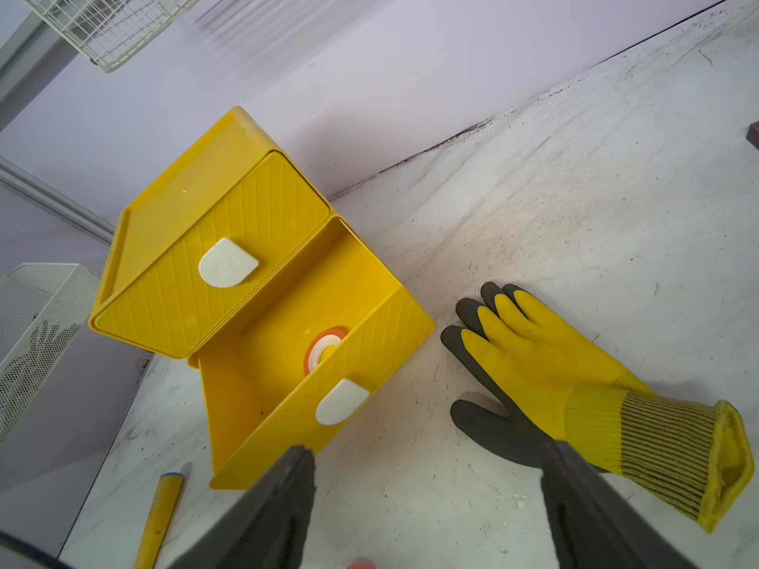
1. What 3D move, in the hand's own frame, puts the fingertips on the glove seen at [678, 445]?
right 15 cm, down 8 cm, forward 7 cm
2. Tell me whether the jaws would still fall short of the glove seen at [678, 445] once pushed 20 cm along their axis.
nope
